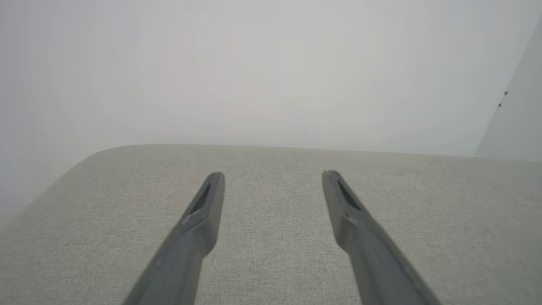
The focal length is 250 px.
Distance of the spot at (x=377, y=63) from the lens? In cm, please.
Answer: That's 59.9 cm.
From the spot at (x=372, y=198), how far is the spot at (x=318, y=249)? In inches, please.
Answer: They're about 4.9 in apart.
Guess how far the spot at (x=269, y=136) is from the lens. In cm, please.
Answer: I'd estimate 67.8 cm.
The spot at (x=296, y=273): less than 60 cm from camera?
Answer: Yes
